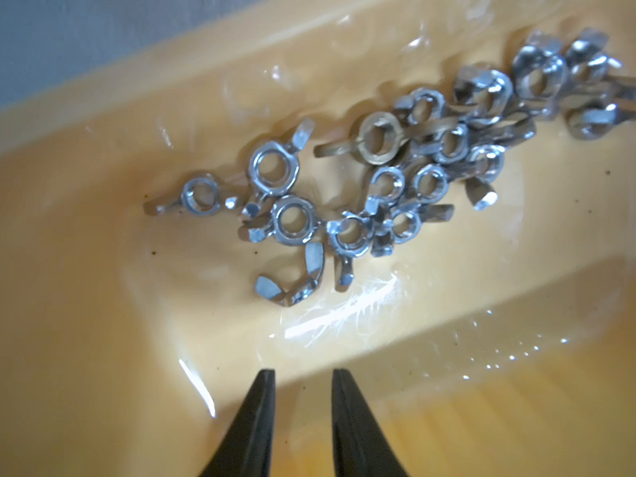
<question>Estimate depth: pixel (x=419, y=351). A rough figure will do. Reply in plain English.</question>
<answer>The distance from the camera to pixel (x=419, y=351) comes out to 5 in.</answer>
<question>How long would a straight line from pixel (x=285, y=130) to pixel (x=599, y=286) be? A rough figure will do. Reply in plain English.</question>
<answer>Pixel (x=285, y=130) and pixel (x=599, y=286) are 6 in apart.</answer>
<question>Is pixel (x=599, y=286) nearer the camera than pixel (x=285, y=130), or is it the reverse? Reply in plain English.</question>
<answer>Looking at pixel (x=599, y=286) and pixel (x=285, y=130), what sits nearer the lens is pixel (x=285, y=130).</answer>
